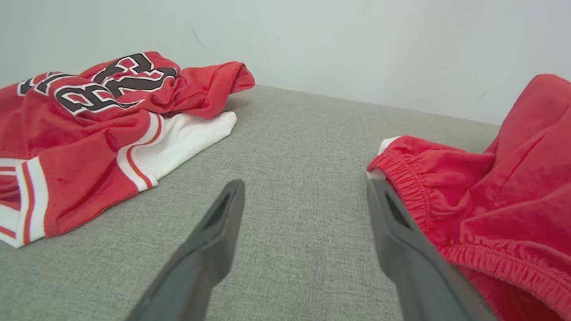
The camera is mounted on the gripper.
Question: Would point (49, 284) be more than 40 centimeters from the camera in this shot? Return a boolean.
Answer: False

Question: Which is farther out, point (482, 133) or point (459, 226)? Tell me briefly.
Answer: It's point (482, 133).

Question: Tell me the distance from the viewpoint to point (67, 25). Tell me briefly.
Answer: 60.5 centimeters from the camera.

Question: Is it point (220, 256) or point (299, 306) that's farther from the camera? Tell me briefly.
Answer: Point (299, 306), I'd say.

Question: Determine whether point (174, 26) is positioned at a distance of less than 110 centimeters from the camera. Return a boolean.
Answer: True

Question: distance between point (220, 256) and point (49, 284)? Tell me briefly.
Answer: Straight line: 14.8 centimeters.

